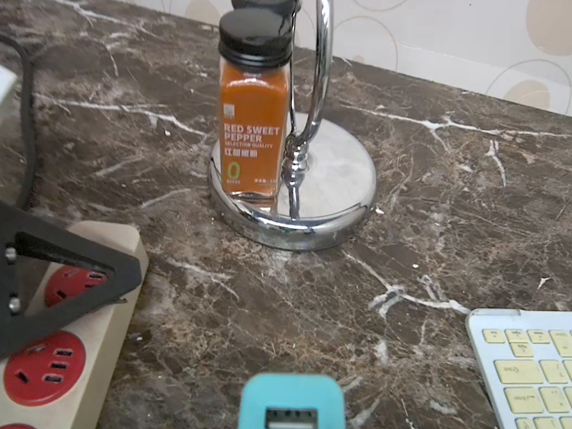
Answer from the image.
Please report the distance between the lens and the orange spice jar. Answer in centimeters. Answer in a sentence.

It's roughly 20.7cm from the lens.

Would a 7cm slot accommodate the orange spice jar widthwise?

Yep.

